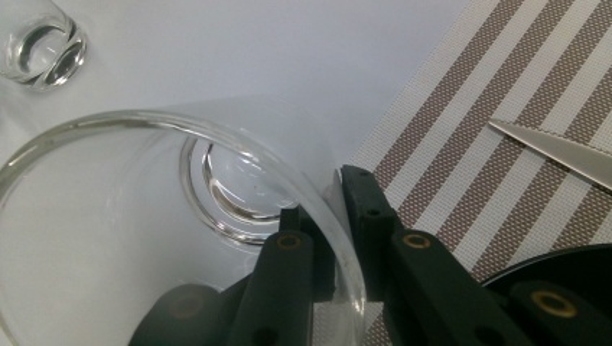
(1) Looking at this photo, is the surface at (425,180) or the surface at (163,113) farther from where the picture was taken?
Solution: surface at (163,113)
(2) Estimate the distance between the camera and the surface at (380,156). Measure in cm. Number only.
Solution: 17.7
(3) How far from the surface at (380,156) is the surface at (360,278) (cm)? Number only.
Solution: 10.8
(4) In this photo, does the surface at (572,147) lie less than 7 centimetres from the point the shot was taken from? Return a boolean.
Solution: false
